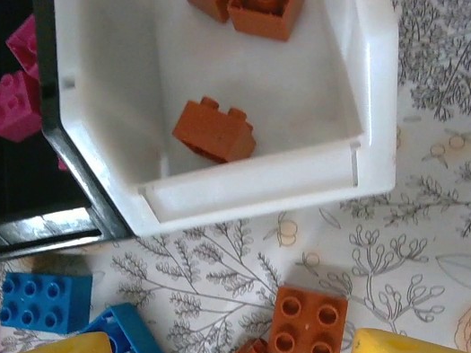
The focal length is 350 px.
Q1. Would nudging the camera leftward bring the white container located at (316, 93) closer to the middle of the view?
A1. no

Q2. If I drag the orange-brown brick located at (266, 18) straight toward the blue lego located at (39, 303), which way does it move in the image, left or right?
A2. left

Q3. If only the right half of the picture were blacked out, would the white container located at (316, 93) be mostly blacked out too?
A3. yes

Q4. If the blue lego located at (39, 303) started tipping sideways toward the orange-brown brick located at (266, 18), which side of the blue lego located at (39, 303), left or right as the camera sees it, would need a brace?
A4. right

